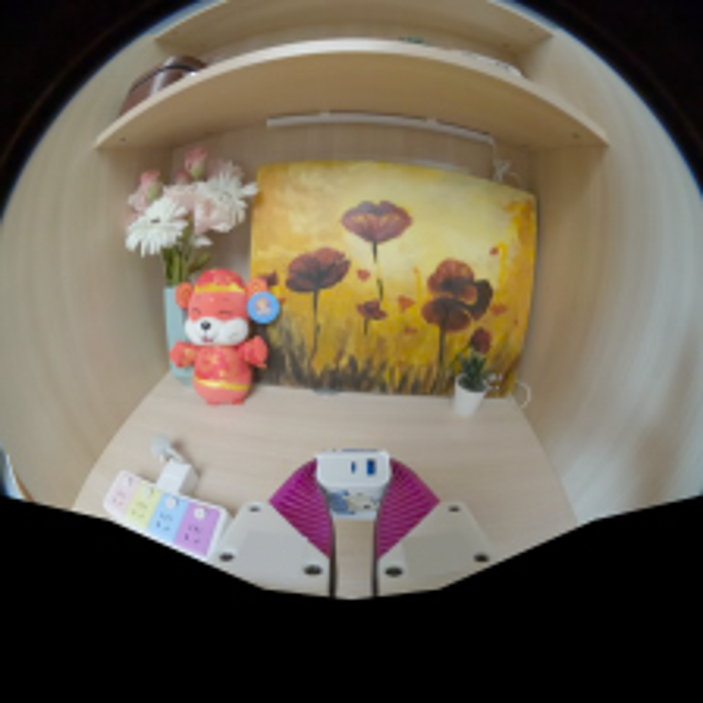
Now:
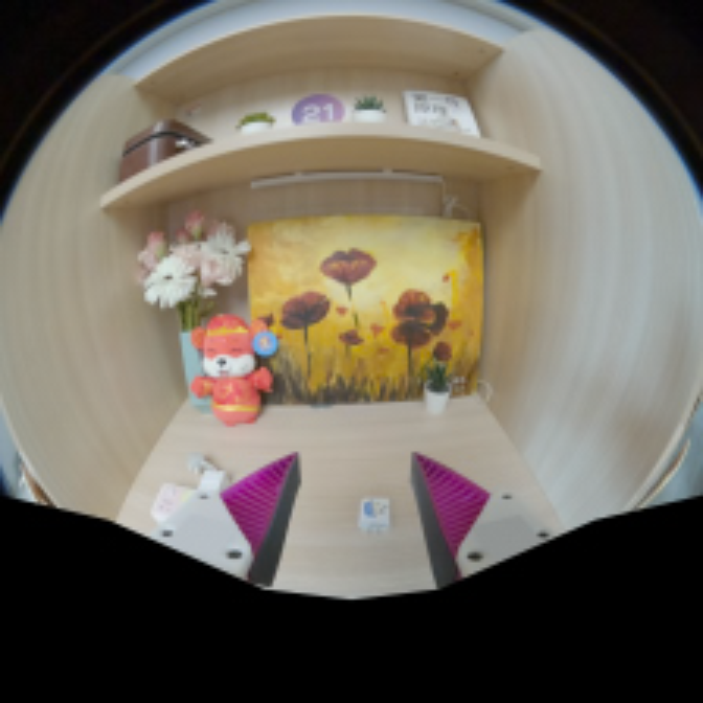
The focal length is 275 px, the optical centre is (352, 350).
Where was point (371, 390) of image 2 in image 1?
[390, 378]
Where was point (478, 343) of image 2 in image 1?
[522, 336]
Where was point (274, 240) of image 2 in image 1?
[288, 184]
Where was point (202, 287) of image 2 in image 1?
[195, 234]
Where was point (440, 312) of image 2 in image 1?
[484, 291]
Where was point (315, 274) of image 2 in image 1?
[334, 227]
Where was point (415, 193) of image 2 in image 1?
[462, 151]
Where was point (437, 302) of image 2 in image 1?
[481, 279]
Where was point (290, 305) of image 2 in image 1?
[299, 263]
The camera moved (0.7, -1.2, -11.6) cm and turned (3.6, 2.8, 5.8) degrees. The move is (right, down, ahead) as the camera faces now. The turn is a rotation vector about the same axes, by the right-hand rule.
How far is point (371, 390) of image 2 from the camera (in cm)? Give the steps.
Same point in image 1: (390, 378)
Lens distortion: small
Corrected for the turn = (390, 378) rotated by (-3.6, -2.8, -5.8) degrees = (380, 392)
Parallax in x = 380 - 371 = 9 px, too small to triangulate
Depth ≈ 58.8 cm
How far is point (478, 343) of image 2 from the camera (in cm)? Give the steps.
Same point in image 1: (522, 336)
Lens distortion: too large to triangulate
Depth ≈ 57.2 cm
